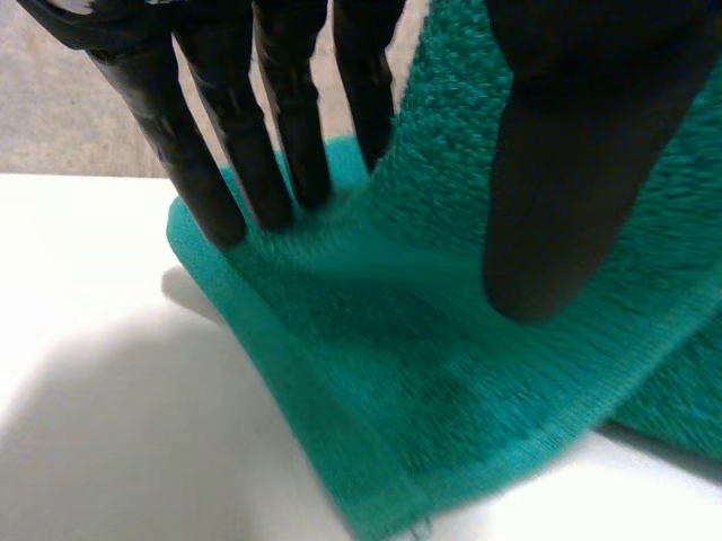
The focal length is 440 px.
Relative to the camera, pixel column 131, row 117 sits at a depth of 0.567m.
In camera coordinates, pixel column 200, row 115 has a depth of 0.601m.
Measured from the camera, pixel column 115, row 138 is 0.566m away.
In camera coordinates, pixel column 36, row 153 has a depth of 0.533m.
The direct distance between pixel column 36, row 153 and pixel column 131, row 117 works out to 0.118m.
